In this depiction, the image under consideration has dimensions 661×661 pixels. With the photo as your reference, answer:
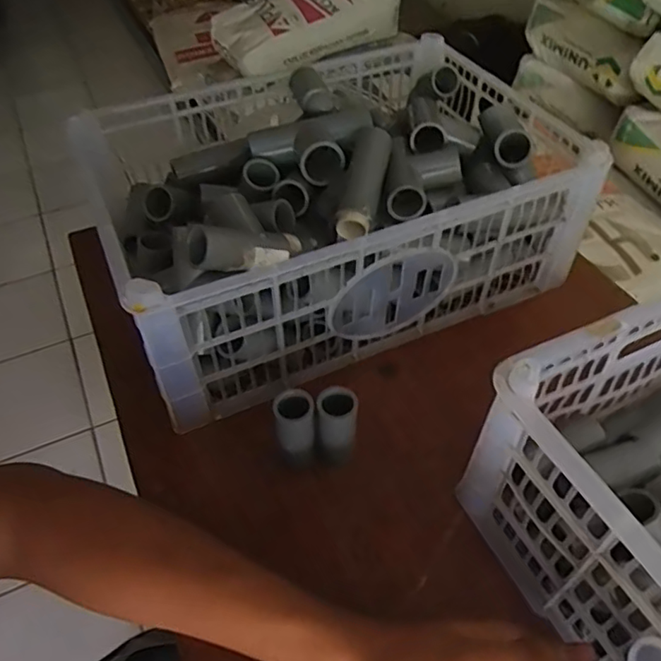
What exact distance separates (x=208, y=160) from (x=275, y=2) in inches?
49.43

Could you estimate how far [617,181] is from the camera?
1.160m

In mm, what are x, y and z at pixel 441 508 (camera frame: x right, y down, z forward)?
(82, 132, 418)

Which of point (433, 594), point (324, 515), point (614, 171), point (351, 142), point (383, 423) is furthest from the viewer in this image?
point (614, 171)

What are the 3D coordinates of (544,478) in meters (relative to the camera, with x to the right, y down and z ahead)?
(0.122, 0.084, 0.322)

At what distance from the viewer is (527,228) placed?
1.603ft

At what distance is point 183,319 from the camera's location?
0.372 metres

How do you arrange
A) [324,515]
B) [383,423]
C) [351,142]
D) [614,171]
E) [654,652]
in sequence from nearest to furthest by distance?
[654,652]
[324,515]
[383,423]
[351,142]
[614,171]

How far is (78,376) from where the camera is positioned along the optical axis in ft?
4.609

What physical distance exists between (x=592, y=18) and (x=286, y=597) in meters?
1.312

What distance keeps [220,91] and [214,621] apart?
0.456 m

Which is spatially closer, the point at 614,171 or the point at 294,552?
the point at 294,552

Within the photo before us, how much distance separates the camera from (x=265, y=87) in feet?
1.929

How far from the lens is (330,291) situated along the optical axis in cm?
43.4

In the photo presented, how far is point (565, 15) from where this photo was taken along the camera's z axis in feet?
4.075

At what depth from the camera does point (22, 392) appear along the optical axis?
1.377m

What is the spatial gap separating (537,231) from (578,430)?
19.0 cm

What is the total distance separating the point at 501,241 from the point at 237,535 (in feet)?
1.045

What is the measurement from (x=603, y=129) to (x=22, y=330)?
1.493m

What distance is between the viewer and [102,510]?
0.367 m

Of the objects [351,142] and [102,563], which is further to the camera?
[351,142]

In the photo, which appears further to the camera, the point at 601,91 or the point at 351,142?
the point at 601,91

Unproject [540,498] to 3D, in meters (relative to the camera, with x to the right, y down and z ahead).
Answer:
(0.125, 0.100, 0.336)
